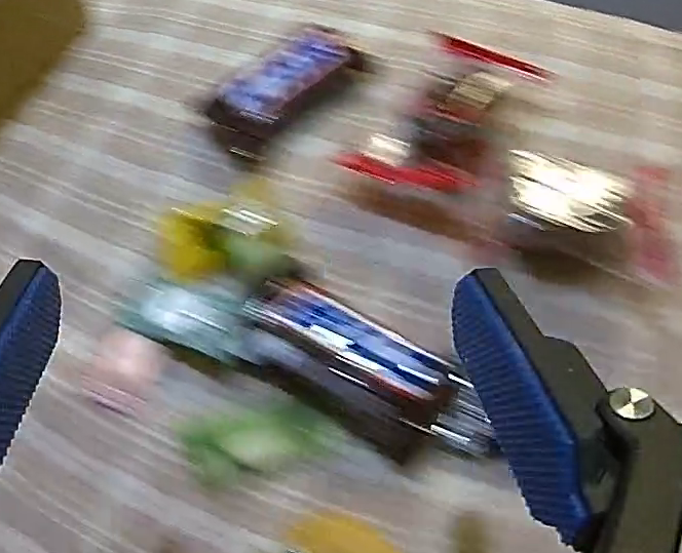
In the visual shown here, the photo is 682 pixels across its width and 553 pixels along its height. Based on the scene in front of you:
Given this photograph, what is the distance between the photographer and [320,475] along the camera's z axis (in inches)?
7.96

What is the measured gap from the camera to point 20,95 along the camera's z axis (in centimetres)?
27.9

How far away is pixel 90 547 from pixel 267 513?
0.197 ft

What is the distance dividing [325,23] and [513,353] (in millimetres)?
247

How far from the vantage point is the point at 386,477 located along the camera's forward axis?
201 mm

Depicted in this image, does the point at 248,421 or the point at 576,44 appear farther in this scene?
the point at 576,44

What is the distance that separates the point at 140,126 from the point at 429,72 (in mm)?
137

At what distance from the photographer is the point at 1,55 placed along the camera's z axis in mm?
254

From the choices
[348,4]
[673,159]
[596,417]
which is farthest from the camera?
[348,4]

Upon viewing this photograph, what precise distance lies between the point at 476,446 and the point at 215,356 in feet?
0.303

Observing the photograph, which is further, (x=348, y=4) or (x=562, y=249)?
(x=348, y=4)

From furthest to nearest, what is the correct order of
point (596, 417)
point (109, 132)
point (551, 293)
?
point (109, 132) → point (551, 293) → point (596, 417)

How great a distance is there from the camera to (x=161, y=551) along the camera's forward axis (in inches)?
7.45

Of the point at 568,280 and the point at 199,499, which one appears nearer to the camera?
the point at 199,499

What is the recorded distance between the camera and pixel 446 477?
200 millimetres

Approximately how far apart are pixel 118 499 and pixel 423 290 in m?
0.129

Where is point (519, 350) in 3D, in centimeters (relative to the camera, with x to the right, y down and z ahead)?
(2.8, 1.2, 9.6)

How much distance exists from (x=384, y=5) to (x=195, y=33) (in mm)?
100

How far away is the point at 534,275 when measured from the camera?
232 mm

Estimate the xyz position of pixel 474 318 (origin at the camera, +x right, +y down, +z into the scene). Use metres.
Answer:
(0.024, 0.008, 0.114)

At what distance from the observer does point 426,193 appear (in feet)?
0.822

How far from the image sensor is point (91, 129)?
27.4 cm

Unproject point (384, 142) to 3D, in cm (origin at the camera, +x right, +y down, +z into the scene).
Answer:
(1.9, -5.6, 26.2)
